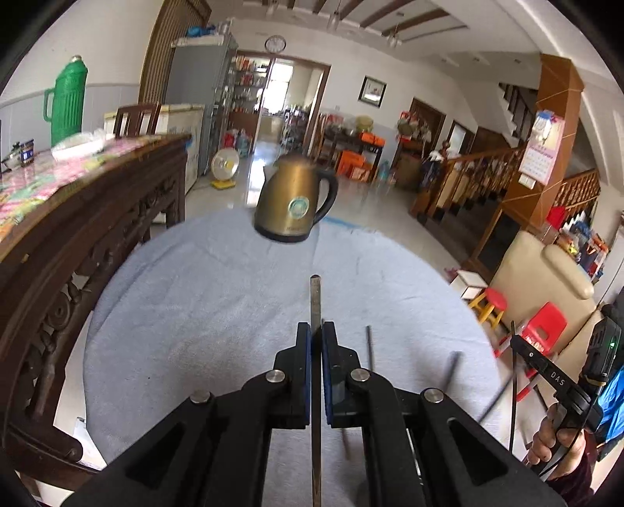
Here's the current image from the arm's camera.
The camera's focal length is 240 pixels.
**Work out how far the brass kettle near (293, 205) is from the camera's viewpoint.
A) 6 feet
B) 3 feet
C) 1 foot
D) 2 feet**
D

**For this image, determine the depth of the table near (203, 320). Roughly is fine.**
1 foot

**From the viewpoint of this shot, is the spot at (344, 182) under 20 feet away?
A) Yes
B) No**
A

**Say how far the brass kettle near (293, 205) is from the table near (203, 320). Roughly is fine.**
1 foot

